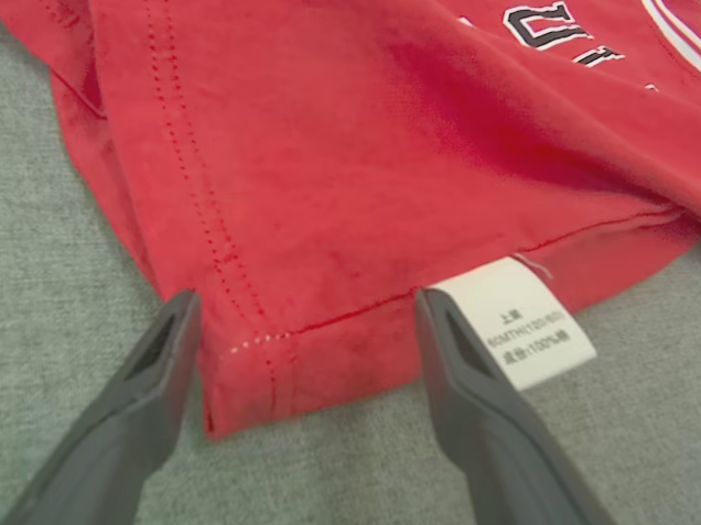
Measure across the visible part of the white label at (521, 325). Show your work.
Real size ≈ 2.8 cm
Endpoints: (476, 268), (560, 373)
Size in the image = √((560 - 476)² + (373 - 268)²) = 134 px
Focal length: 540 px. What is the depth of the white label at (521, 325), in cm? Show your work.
Depth = focal length · real size / size in the image = 540 · 2.8 / 134 = 11.3 cm
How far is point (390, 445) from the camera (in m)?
0.11
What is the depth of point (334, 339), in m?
0.11
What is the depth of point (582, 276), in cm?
15.3
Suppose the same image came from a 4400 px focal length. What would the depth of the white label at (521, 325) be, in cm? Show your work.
Depth = focal length · real size / size in the image = 4400 · 2.8 / 134 = 91.9 cm
